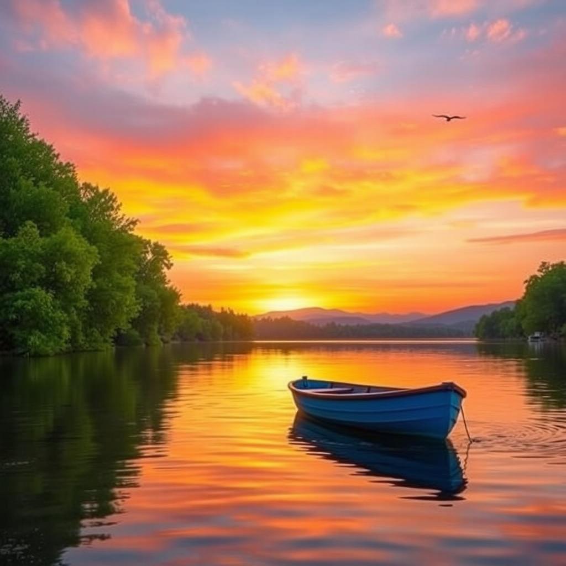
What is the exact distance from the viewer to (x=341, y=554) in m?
10.3

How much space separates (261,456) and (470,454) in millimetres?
5540

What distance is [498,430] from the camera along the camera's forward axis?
23.3 m

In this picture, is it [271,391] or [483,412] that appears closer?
[483,412]

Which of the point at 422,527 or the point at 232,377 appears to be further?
the point at 232,377

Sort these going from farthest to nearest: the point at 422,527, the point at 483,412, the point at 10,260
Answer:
the point at 10,260 > the point at 483,412 > the point at 422,527

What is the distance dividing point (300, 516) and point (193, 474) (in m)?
4.48

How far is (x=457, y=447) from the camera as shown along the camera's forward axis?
20.1 m

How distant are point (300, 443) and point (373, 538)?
10126mm

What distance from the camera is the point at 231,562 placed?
991 cm

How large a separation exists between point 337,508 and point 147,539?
12.1ft

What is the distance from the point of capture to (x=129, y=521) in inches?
475

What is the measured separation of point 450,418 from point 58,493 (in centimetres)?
1139

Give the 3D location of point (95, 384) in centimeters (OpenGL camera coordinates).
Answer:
(-1088, -593, -4144)

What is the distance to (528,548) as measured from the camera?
10.7 meters

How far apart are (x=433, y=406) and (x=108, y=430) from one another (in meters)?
10.5

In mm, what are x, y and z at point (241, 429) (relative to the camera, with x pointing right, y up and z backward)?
(-1387, -4877, -23672)

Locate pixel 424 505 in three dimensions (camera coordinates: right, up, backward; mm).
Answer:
(2621, -4129, -13219)

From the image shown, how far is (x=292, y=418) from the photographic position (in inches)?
1079

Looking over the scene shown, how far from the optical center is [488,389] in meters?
38.1

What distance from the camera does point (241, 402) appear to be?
106 ft

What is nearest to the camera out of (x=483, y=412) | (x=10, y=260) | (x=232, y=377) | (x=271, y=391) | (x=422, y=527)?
(x=422, y=527)
